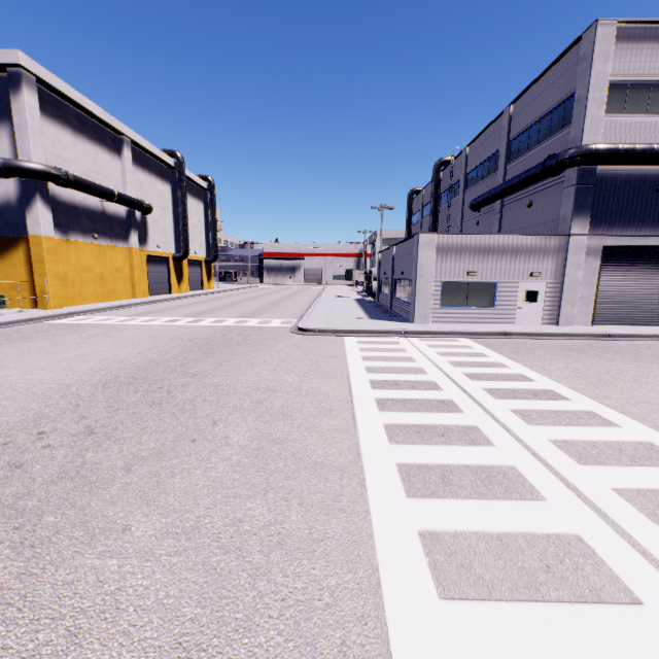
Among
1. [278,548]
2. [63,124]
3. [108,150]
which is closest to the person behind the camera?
[278,548]

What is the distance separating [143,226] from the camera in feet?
113

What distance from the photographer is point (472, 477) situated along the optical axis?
490 cm

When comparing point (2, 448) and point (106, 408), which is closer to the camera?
point (2, 448)

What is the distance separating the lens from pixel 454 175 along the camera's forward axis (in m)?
35.2

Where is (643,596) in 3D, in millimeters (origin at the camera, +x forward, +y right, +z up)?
(3096, 2946, -2510)

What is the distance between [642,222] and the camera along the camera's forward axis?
57.7 ft

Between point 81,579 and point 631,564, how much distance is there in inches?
219

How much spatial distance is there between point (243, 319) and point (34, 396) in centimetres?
1358

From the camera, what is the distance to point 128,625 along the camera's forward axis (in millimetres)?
2783

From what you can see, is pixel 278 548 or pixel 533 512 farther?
pixel 533 512

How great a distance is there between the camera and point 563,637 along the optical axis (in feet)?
8.96

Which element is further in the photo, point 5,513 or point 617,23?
point 617,23

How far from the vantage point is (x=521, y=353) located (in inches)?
504

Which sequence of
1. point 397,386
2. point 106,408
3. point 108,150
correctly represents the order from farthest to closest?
point 108,150 → point 397,386 → point 106,408

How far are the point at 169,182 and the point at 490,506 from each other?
150ft

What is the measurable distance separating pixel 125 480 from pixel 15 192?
27502 mm

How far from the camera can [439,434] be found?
622cm

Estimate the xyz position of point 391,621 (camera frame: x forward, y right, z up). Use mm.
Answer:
(2846, 538, -2521)

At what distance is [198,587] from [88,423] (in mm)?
4852

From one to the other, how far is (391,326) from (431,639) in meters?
15.0

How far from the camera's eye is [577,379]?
9.66 metres

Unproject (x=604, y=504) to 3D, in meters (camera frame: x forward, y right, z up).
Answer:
(4.36, 3.64, -2.31)
